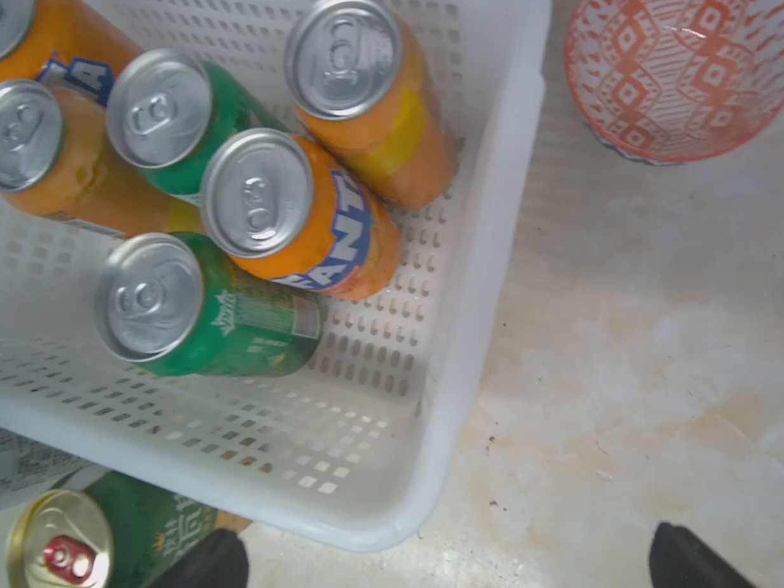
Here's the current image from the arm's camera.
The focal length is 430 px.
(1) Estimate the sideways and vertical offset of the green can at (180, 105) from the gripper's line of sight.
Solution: 125 mm to the left / 69 mm up
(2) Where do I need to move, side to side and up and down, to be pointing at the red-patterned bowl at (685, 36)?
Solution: 140 mm to the right / 98 mm up
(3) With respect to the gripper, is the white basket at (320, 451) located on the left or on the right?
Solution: left
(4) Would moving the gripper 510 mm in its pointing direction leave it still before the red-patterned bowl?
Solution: no
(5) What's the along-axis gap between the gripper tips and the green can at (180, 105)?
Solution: roughly 144 mm
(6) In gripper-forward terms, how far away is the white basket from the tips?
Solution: roughly 98 mm
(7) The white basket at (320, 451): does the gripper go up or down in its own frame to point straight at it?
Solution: down
